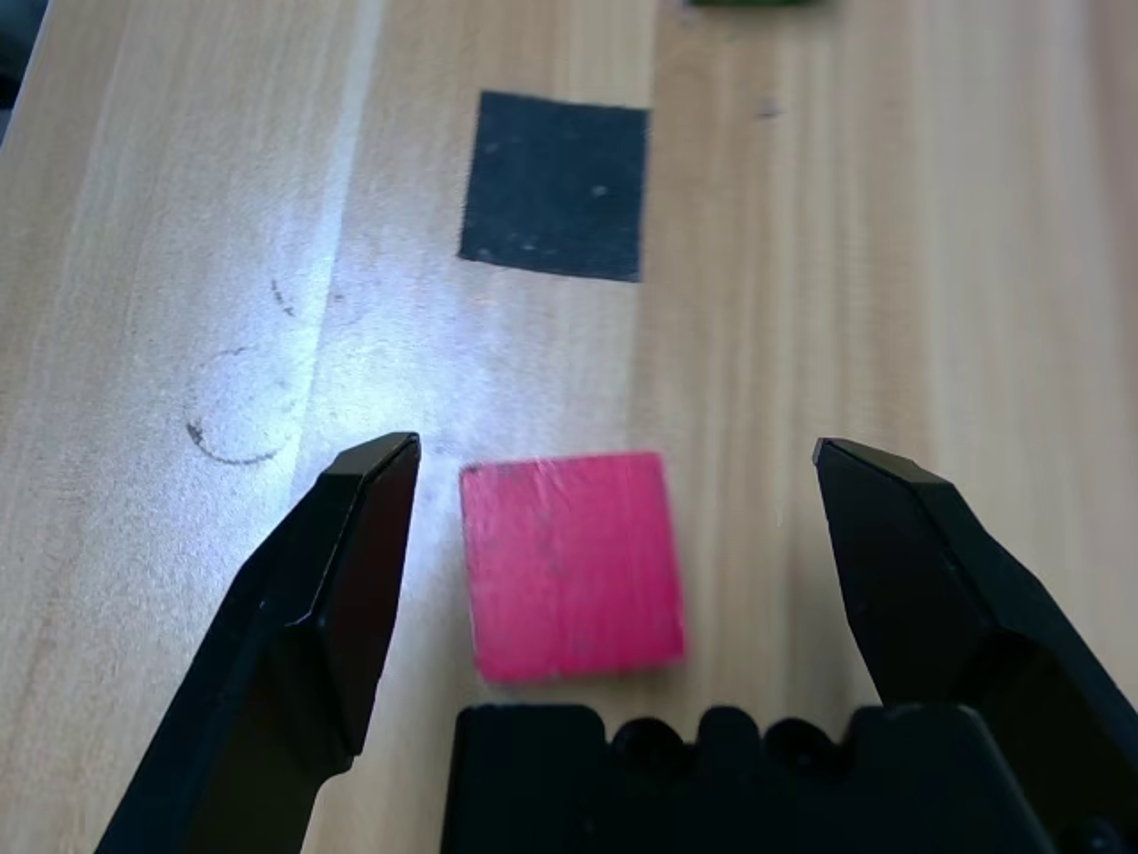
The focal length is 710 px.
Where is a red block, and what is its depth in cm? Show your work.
Location: (571, 552)
Opposite edges: (563, 459), (581, 672)
Size in the image = sqrt((581 - 563)^2 + (672 - 459)^2) = 214 px
Real size: about 3.9 cm
Depth = focal length * real size / size in the image = 710 * 3.9 / 214 = 12.9 cm
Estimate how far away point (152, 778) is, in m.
0.062
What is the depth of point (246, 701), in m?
0.069
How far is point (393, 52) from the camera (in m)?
0.199
